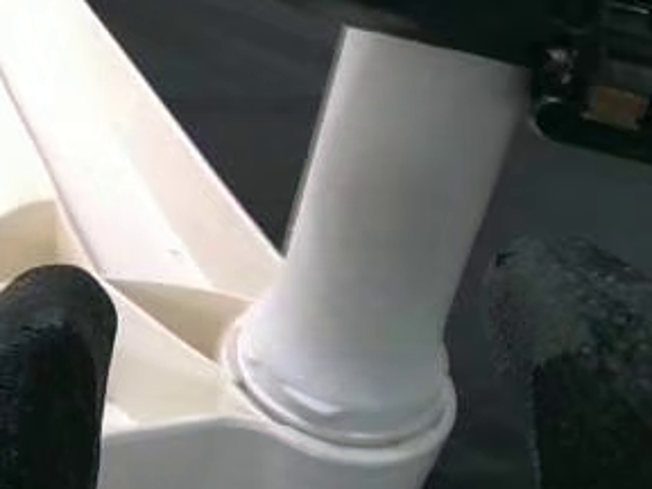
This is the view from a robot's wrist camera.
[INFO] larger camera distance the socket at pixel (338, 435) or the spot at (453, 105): the socket at pixel (338, 435)
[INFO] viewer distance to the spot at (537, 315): 8.7 centimeters
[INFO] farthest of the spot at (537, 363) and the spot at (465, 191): the spot at (465, 191)
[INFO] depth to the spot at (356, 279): 18.5 centimeters
